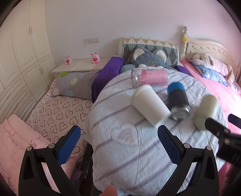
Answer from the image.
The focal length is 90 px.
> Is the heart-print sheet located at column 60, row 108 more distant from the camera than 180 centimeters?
No
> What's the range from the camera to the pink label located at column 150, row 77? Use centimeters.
About 29.9 centimeters
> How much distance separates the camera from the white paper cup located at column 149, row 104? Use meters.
About 0.205 meters
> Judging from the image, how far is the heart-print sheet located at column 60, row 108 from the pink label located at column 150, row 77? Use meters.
About 0.950 meters
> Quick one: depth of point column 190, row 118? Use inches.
About 8.8 inches
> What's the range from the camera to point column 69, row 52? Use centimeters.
About 133.6 centimeters
